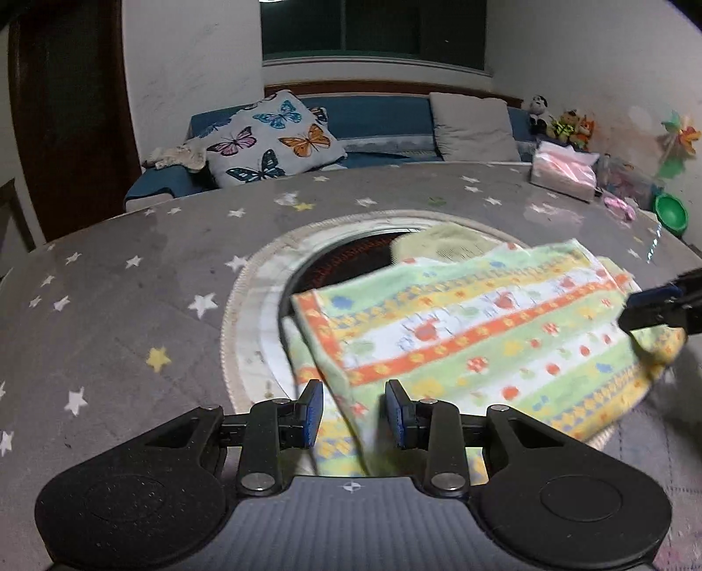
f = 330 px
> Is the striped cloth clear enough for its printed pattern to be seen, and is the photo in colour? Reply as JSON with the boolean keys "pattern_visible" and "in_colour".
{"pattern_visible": true, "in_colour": true}
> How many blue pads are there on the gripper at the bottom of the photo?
There are two blue pads on the gripper.
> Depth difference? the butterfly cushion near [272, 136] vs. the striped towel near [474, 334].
1.070 m
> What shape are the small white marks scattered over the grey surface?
They are star-shaped.
